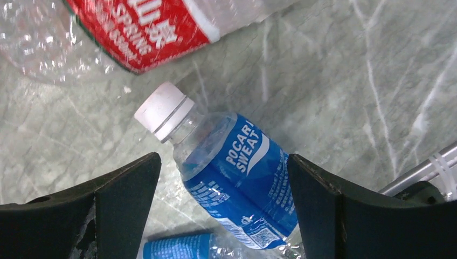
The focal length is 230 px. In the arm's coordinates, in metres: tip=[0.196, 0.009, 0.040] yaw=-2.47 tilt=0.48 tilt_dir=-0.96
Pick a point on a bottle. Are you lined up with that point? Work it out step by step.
Bottle: at (230, 160)
Where the gripper would land: (223, 157)
Offset right in the picture ≈ 0.003 m
Offset up in the picture ≈ 0.008 m
Picture right, in the arm's axes = (cos(yaw), sin(yaw)) = (cos(-2.47), sin(-2.47)) = (-0.783, -0.622)
Picture up, in the arm's axes = (-sin(yaw), cos(yaw)) = (0.622, -0.783)
Move = offset right × picture right + offset up × picture up = 0.003 × (-0.783, -0.622) + 0.008 × (0.622, -0.783) = (0.003, -0.008) m
New position = tip + move = (0.196, 0.009) + (0.003, -0.008) = (0.199, 0.001) m
Length of the move = √(0.003² + (-0.008)²) = 0.009 m
Lined up (within 0.02 m)? 0.009 < 0.02, so yes
